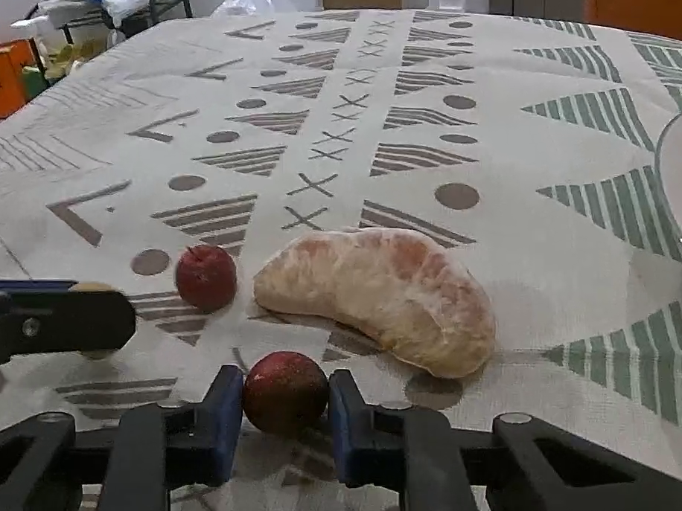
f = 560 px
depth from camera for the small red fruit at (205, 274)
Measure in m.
roughly 0.204 m

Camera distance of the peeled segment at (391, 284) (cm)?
roughly 18.8 cm

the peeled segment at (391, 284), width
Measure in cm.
roughly 4.1 cm

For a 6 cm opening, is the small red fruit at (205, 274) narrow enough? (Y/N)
Y

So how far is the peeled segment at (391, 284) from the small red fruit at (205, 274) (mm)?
roughly 68 mm

